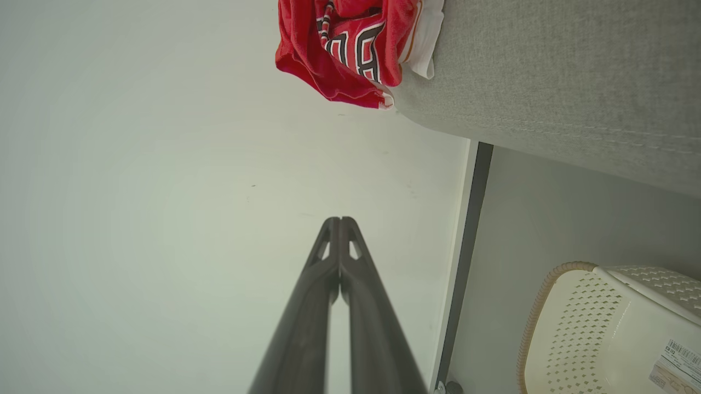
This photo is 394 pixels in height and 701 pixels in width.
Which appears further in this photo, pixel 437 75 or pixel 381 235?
pixel 381 235

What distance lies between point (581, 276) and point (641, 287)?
7.6 cm

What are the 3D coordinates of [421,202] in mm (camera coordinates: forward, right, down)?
(701, 189, -44)

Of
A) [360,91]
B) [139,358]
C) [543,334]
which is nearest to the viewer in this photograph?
[360,91]

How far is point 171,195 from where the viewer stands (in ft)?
2.011

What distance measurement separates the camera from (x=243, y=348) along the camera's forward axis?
0.847 m

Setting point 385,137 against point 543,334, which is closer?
point 543,334

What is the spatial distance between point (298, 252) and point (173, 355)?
1.812ft

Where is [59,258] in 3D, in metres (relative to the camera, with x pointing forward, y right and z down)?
(0.635, -0.731, 0.097)

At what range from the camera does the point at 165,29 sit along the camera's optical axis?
476mm

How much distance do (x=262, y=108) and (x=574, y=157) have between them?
54.7 cm

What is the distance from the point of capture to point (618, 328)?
410mm

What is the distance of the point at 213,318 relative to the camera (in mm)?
781

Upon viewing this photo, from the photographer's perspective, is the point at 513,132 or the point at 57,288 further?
the point at 57,288

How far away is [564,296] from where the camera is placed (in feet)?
1.251

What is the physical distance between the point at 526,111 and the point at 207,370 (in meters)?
1.083

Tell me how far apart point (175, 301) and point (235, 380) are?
1.242 feet

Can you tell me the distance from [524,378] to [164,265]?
84.3cm

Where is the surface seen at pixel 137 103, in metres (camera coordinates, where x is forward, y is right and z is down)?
(0.523, -0.431, -0.235)

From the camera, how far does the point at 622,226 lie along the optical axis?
0.392 m

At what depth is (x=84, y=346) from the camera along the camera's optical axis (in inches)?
30.20

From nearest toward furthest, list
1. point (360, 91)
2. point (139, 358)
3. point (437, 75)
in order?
point (437, 75) → point (360, 91) → point (139, 358)

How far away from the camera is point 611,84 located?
0.116 meters
